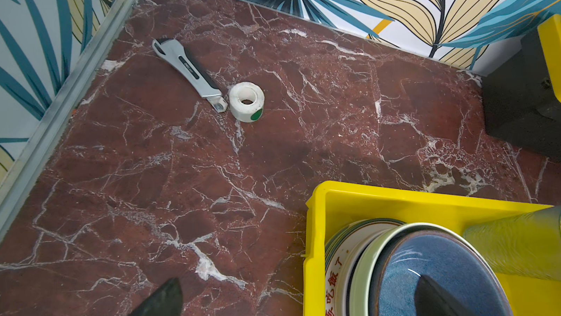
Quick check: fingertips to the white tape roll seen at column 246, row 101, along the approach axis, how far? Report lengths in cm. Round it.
32 cm
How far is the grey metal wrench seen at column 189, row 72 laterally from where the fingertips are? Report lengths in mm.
Left by 169 mm
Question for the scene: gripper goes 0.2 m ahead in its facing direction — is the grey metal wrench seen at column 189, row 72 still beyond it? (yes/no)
Yes
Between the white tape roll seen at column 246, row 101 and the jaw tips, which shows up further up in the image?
The white tape roll seen at column 246, row 101
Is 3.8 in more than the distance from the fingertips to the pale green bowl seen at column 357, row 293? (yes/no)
No
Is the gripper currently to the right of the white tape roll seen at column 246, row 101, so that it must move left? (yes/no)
Yes
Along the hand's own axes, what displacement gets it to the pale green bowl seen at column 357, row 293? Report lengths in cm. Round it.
Right by 5 cm, down by 11 cm and forward by 7 cm
